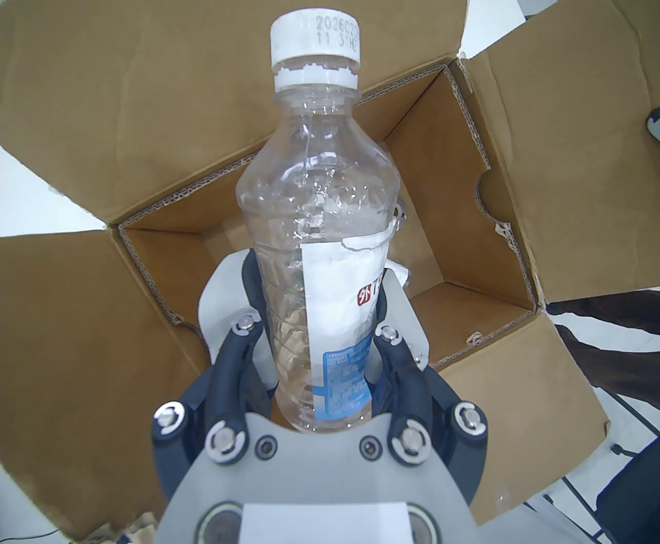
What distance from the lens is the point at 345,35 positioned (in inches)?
3.06

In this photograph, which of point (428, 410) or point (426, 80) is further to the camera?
point (426, 80)

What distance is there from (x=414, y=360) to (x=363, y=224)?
0.166 ft

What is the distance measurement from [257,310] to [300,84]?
0.086 metres

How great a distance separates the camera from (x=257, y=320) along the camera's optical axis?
96 mm

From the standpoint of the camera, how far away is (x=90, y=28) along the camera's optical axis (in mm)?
96

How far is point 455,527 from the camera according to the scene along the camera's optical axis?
0.045 m

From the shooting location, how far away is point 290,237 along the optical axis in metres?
0.085

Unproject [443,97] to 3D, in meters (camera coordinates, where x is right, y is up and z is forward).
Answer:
(0.116, 0.168, 0.224)

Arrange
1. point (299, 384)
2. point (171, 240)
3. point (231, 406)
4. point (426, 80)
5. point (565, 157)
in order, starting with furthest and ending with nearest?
point (171, 240) → point (426, 80) → point (565, 157) → point (299, 384) → point (231, 406)

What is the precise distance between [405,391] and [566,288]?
22.7 centimetres

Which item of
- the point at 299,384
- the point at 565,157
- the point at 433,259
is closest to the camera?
the point at 299,384

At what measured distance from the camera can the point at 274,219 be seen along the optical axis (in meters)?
0.084

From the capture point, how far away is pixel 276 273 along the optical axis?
3.73 inches

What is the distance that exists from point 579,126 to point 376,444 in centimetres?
24.5

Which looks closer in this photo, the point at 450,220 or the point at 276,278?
the point at 276,278

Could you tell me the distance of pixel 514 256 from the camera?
0.225 metres

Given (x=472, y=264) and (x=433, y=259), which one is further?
(x=433, y=259)

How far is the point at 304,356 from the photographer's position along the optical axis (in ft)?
0.361

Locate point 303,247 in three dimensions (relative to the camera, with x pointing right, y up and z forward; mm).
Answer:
(-6, 9, 85)

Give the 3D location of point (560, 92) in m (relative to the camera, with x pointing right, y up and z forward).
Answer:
(0.171, 0.130, 0.157)

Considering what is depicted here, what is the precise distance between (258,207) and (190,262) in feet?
0.793

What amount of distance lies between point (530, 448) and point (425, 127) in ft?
1.042
